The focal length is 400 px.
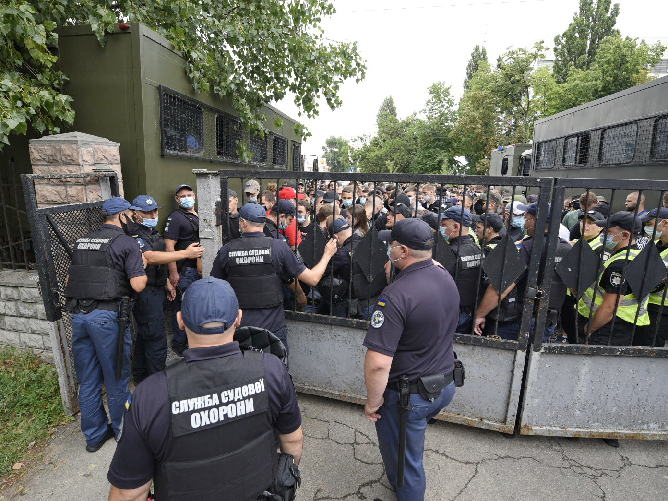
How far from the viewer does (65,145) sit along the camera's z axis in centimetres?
381

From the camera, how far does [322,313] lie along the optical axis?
158 inches

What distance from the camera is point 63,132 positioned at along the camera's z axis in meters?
4.68

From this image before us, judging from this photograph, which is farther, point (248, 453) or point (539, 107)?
point (539, 107)

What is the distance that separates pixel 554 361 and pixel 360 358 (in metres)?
1.55

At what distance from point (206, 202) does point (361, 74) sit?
5.08 meters

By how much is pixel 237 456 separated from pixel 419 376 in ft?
3.80

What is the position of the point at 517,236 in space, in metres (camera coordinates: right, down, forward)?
(2.07, -0.15, 4.53)

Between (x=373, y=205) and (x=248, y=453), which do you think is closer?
(x=248, y=453)

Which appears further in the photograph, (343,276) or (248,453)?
(343,276)

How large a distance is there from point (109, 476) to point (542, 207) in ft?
9.85

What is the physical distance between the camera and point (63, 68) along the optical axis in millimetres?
4517

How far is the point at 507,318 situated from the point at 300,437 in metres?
2.22

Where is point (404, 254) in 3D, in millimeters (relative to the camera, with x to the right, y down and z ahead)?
(415, 21, 2343)

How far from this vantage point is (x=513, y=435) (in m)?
3.42

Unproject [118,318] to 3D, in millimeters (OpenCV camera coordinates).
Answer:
(-1753, 553, 3178)

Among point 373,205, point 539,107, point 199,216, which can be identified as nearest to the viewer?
point 373,205

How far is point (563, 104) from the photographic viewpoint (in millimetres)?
23831

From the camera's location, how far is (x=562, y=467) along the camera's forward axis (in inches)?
121

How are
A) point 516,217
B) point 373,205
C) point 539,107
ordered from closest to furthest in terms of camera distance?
point 373,205, point 516,217, point 539,107

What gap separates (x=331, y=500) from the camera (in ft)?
8.91

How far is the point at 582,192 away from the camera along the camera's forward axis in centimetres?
824

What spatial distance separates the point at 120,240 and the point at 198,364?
2.14m
